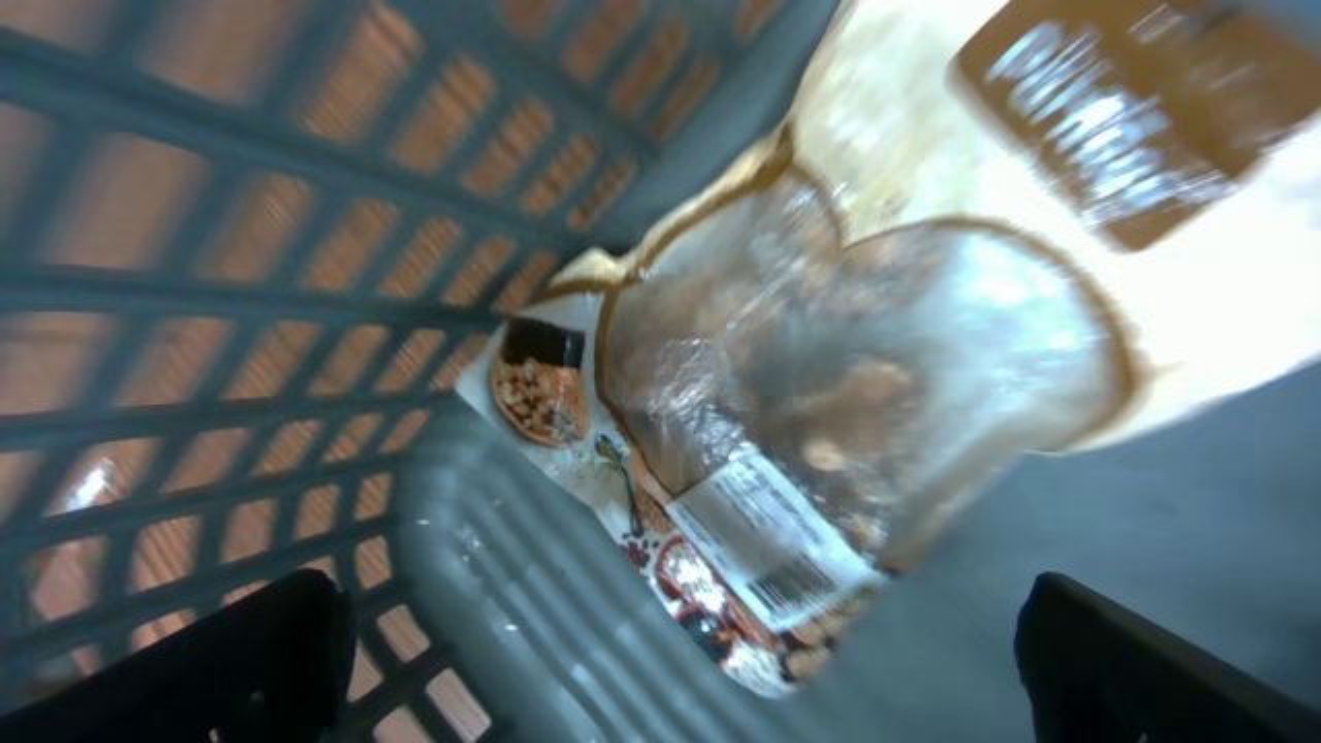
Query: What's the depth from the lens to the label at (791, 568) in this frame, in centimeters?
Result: 18 centimeters.
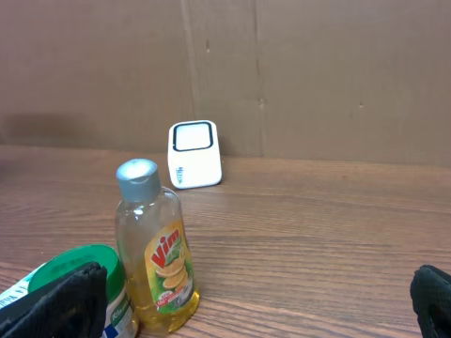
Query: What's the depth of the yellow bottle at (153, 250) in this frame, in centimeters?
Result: 25 centimeters.
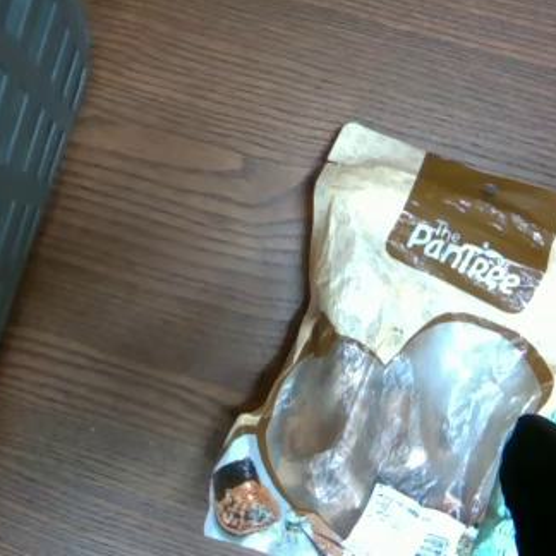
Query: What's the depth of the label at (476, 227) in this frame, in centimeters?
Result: 26 centimeters.
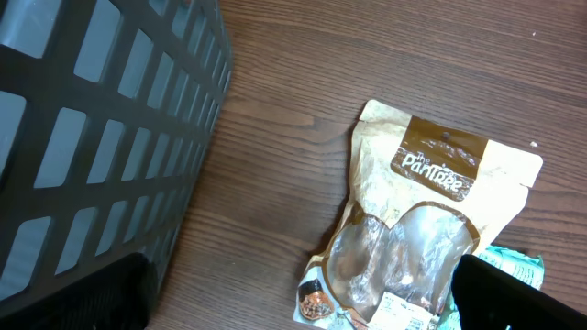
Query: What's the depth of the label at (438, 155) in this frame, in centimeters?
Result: 26 centimeters.
